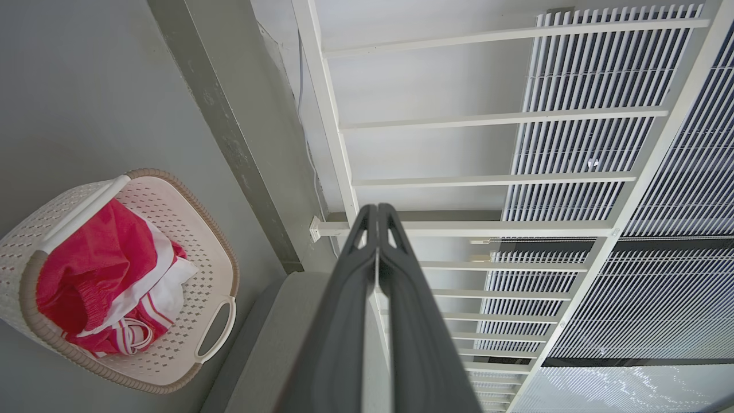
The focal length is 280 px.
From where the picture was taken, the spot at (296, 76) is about 93.2 centimetres away.
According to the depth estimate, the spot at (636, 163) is 72.2 centimetres from the camera.
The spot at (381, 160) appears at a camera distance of 112.0 centimetres.
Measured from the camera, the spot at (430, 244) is 121.4 centimetres away.
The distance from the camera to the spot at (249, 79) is 68.2 centimetres.
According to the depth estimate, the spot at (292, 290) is 73.3 centimetres from the camera.
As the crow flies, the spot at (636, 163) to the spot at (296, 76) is 103.2 centimetres.
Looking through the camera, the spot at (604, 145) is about 74.5 centimetres away.
